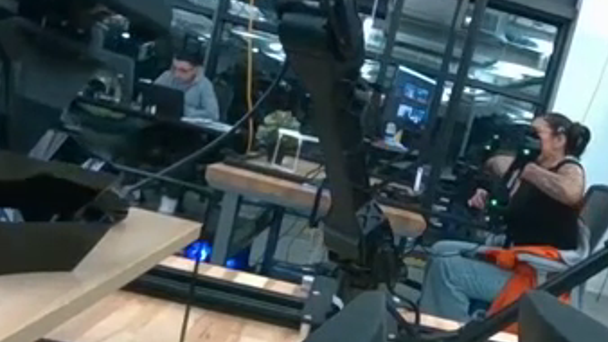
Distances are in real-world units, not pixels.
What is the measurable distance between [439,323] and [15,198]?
24.70 inches

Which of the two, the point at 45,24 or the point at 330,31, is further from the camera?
the point at 330,31

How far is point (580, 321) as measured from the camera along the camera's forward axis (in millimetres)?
82

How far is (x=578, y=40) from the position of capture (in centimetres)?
383.0

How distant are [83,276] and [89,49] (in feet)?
0.470

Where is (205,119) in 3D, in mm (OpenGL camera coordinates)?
(-616, 327, -4015)

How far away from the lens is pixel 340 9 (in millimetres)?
574

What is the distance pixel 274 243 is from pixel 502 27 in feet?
7.431

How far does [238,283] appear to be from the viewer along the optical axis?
821 mm

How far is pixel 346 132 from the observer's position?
624 mm

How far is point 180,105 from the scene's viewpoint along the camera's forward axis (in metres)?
4.039

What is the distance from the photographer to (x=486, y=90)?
397.4 centimetres

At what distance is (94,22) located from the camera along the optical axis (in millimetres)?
385

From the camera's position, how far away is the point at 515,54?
3925 mm

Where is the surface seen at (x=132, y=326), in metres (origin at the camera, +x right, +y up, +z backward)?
(-0.183, -0.170, -0.658)

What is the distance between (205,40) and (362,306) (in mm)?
4045

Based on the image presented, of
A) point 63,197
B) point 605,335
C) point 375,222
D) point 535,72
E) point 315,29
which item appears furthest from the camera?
point 535,72

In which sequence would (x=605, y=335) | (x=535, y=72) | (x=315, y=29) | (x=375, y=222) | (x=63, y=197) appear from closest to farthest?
(x=605, y=335) < (x=63, y=197) < (x=315, y=29) < (x=375, y=222) < (x=535, y=72)

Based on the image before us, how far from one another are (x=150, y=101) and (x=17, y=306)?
12.774 feet

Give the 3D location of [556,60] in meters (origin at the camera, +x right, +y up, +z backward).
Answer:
(1.751, 0.777, -3.882)

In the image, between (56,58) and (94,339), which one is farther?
(94,339)

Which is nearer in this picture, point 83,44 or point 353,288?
point 83,44

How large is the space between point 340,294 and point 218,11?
3.500 meters
